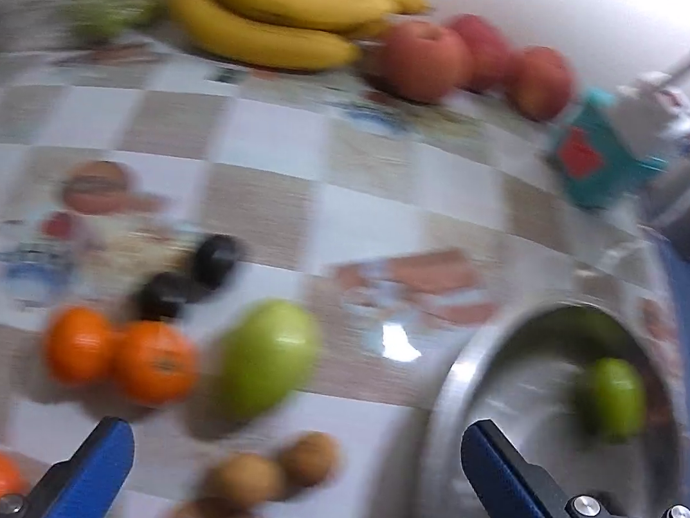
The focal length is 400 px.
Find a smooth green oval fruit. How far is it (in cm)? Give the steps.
Location: (271, 351)
Opposite edges: (220, 386), (314, 320)
Span in the image = √((314 - 220)² + (386 - 320)²) = 115 px
Physical span ≈ 4.7 cm
Distance = focal length × physical span / span in the image = 400 × 4.7 / 115 = 16.3 cm
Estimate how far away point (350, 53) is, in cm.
25.7
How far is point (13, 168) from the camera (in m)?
0.203
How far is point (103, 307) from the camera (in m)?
0.182
